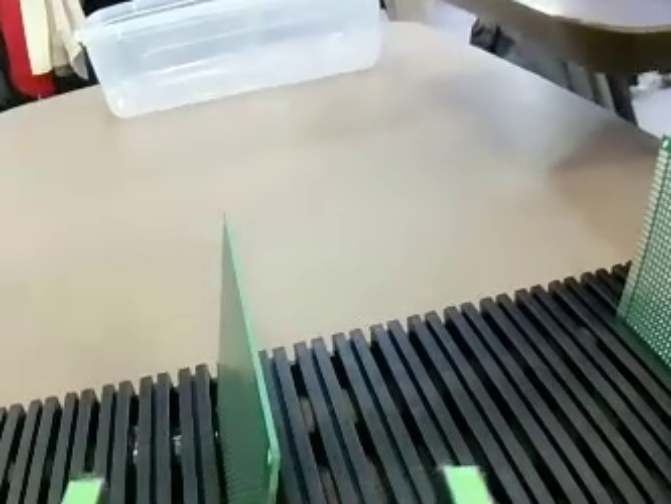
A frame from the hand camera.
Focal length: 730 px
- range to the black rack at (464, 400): 24.3 cm
